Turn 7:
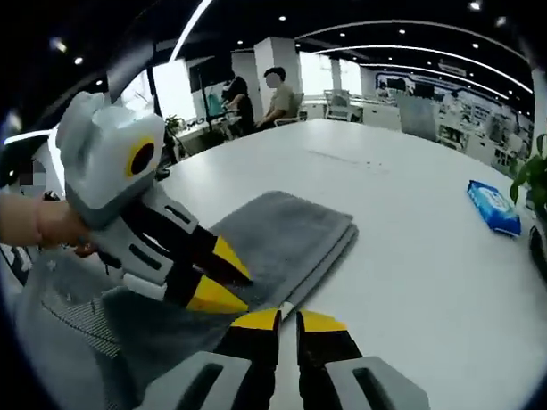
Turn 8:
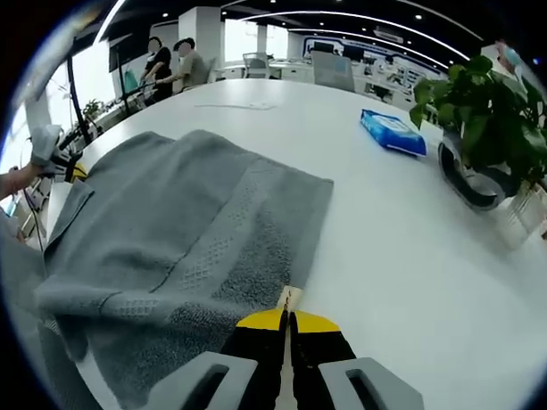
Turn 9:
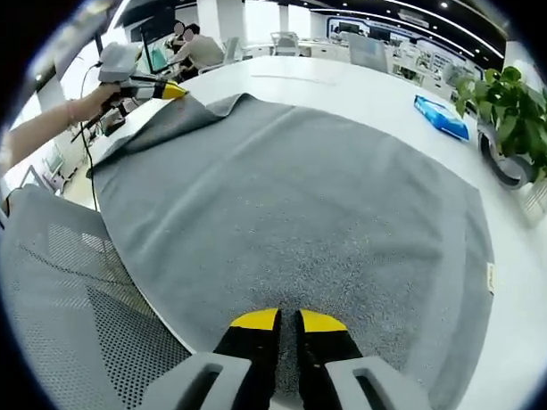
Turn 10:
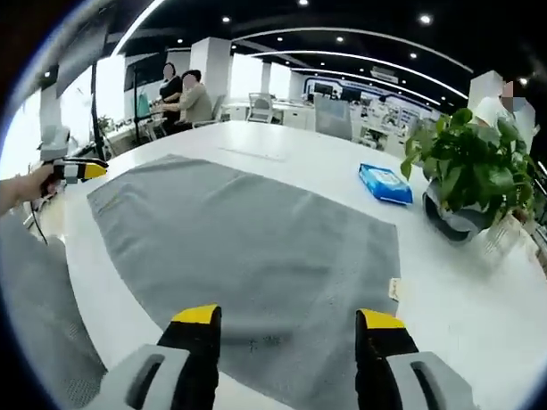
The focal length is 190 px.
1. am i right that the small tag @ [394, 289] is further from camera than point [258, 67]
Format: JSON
{"answer": false}
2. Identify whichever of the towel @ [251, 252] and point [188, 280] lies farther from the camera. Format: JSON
{"answer": "towel @ [251, 252]"}
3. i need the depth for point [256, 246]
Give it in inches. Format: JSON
{"answer_in": 9.7}
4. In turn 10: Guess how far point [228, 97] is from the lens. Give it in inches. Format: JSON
{"answer_in": 176.9}
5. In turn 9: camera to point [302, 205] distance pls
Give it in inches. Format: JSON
{"answer_in": 6.5}
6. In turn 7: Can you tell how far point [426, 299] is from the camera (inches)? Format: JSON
{"answer_in": 5.2}
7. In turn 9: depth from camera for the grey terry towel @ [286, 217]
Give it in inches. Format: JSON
{"answer_in": 6.3}
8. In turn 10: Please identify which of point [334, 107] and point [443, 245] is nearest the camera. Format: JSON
{"answer": "point [443, 245]"}
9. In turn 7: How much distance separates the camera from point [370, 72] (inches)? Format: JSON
{"answer_in": 176.1}
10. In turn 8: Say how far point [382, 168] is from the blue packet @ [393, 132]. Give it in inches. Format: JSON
{"answer_in": 4.4}
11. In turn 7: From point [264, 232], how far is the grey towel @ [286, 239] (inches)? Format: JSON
{"answer_in": 1.4}
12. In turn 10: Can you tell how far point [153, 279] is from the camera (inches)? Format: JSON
{"answer_in": 7.3}
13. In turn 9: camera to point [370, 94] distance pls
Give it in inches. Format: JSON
{"answer_in": 15.0}
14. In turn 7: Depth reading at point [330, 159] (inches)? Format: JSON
{"answer_in": 19.2}
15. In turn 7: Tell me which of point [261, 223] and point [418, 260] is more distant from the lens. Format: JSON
{"answer": "point [261, 223]"}
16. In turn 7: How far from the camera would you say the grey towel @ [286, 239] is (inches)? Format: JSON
{"answer_in": 9.5}
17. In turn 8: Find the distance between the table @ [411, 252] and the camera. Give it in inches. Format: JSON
{"answer_in": 5.4}
